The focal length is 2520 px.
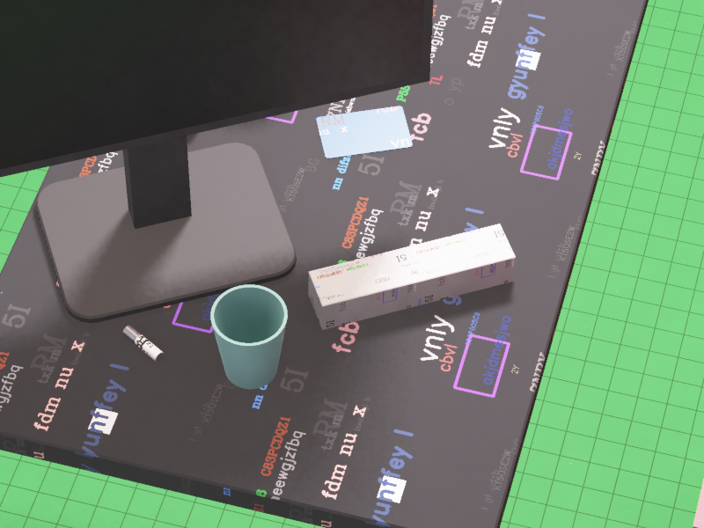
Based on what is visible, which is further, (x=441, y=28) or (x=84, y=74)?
(x=441, y=28)

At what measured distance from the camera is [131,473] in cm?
222.4

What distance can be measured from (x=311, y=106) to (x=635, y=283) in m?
1.301

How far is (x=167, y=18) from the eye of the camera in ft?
7.042

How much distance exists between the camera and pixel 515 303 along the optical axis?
232.6 cm

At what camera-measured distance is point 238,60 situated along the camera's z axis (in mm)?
2214

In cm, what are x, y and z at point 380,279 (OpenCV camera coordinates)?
(2.6, 1.4, 229.5)

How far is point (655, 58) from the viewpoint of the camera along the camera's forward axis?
3.772 meters

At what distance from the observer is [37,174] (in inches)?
142.55

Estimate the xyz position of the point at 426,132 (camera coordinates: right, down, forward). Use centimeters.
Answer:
(7.2, -12.8, 245.5)

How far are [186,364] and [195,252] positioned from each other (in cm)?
12.3

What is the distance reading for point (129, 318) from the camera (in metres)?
2.312

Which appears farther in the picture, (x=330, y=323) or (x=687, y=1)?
(x=687, y=1)

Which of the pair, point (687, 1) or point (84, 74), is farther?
point (687, 1)

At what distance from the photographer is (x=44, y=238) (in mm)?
2369

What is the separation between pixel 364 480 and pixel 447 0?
590mm

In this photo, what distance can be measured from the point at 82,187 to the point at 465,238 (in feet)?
1.218
